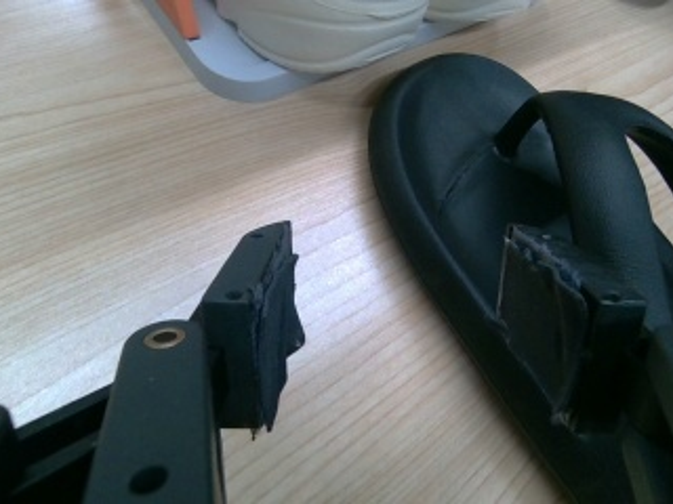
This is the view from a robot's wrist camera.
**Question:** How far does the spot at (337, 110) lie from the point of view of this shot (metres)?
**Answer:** Roughly 0.21 m.

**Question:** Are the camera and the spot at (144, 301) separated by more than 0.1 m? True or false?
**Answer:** true

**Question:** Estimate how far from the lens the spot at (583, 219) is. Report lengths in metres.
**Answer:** The depth is 0.15 m.

